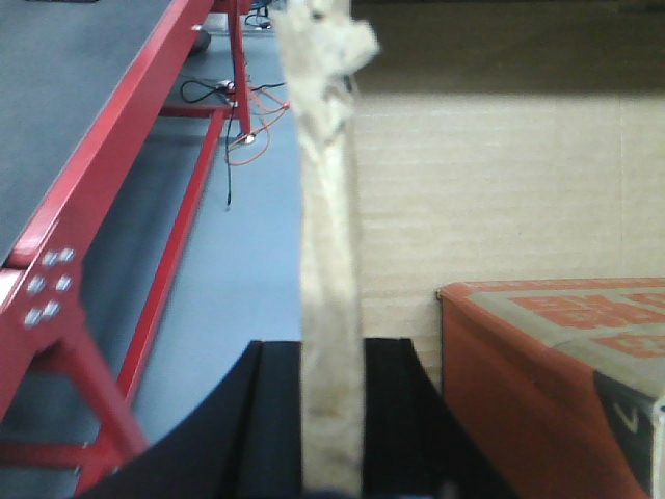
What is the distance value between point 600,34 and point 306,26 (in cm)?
25.2

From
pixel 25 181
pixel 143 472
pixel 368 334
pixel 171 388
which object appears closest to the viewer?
pixel 143 472

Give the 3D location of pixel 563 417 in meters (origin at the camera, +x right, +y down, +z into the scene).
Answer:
(0.090, 0.071, 0.193)

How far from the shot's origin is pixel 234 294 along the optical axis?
1.130m

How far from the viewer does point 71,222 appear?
0.671m

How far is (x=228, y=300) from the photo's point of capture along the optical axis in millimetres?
1123

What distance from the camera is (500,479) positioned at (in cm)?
6.7

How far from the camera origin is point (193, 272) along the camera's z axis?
1154mm

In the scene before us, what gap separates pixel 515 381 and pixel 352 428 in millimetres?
171

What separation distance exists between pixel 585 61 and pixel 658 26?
41 mm

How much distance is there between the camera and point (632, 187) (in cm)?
26.9

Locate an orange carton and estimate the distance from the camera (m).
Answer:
(540, 363), 0.202 m

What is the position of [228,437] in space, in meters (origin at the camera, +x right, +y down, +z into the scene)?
(-0.013, 0.031, 0.075)

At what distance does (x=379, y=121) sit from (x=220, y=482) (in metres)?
0.218

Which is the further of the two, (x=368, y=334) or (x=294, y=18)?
(x=368, y=334)

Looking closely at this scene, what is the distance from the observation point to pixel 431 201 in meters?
0.262

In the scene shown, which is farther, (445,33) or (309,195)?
(445,33)

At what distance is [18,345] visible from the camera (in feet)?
2.040
